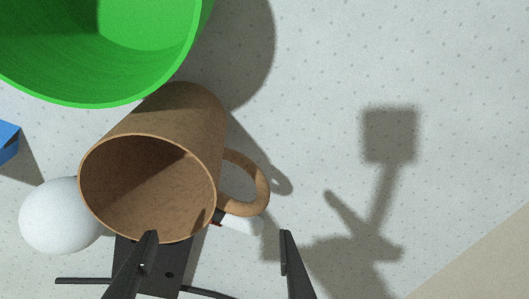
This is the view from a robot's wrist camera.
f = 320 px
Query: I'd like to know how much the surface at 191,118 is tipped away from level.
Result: 88°
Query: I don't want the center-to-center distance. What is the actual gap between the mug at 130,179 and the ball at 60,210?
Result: 5.9 cm
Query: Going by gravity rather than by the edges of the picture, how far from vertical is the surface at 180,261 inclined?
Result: 90°
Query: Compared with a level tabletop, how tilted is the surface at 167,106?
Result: 87°
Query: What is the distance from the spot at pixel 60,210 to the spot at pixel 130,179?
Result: 7.0 cm
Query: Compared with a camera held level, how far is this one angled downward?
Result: 61°
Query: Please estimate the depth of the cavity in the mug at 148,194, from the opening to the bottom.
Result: 9.7 cm
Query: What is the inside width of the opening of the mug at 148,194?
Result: 7.5 cm
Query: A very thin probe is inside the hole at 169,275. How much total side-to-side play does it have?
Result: 0.9 cm
